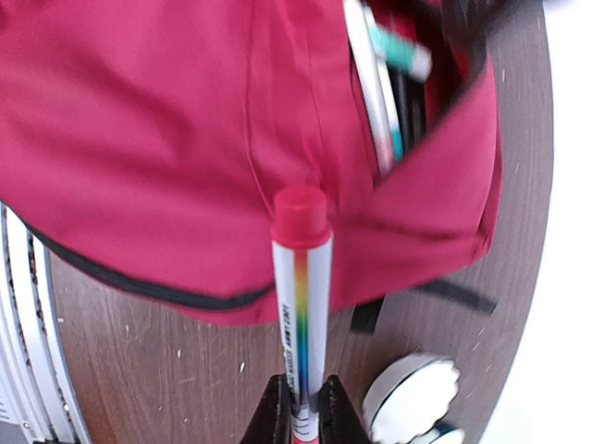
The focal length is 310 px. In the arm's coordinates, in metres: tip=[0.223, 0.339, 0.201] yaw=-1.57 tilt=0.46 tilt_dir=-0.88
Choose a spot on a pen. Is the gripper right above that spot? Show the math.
Pen: pixel (303, 277)
Where the gripper would land: (305, 388)
Gap right in the image ≈ -0.009 m
Gap up in the image ≈ 0.047 m
Image right, in the arm's axes = (cos(yaw), sin(yaw)) = (cos(-1.57), sin(-1.57)) = (0.001, -1.000)
Image up, in the arm's axes = (-sin(yaw), cos(yaw)) = (1.000, 0.001)
Move = gap right × image right + gap up × image up = -0.009 × (0.001, -1.000) + 0.047 × (1.000, 0.001) = (0.047, 0.009) m
New position = tip + move = (0.223, 0.339) + (0.047, 0.009) = (0.270, 0.348) m
Distance to move = √(0.047² + 0.009²) = 0.048 m
Lined up (within 0.02 m)? 0.048 ≥ 0.02, so no
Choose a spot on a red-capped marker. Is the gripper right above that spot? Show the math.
Red-capped marker: pixel (303, 297)
Where the gripper would land: (305, 388)
Gap right in the image ≈ -0.009 m
Gap up in the image ≈ 0.043 m
Image right, in the arm's axes = (cos(yaw), sin(yaw)) = (cos(-1.57), sin(-1.57)) = (0.001, -1.000)
Image up, in the arm's axes = (-sin(yaw), cos(yaw)) = (1.000, 0.001)
Move = gap right × image right + gap up × image up = -0.009 × (0.001, -1.000) + 0.043 × (1.000, 0.001) = (0.043, 0.009) m
New position = tip + move = (0.223, 0.339) + (0.043, 0.009) = (0.266, 0.348) m
Distance to move = √(0.043² + 0.009²) = 0.044 m
Lined up (within 0.02 m)? 0.044 ≥ 0.02, so no
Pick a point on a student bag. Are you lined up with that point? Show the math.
Student bag: pixel (158, 139)
Where the gripper would land: (305, 388)
Gap right in the image ≈ -0.046 m
Gap up in the image ≈ 0.090 m
Image right, in the arm's axes = (cos(yaw), sin(yaw)) = (cos(-1.57), sin(-1.57)) = (0.001, -1.000)
Image up, in the arm's axes = (-sin(yaw), cos(yaw)) = (1.000, 0.001)
Move = gap right × image right + gap up × image up = -0.046 × (0.001, -1.000) + 0.090 × (1.000, 0.001) = (0.090, 0.046) m
New position = tip + move = (0.223, 0.339) + (0.090, 0.046) = (0.313, 0.385) m
Distance to move = √(0.090² + 0.046²) = 0.101 m
Lined up (within 0.02 m)? 0.101 ≥ 0.02, so no
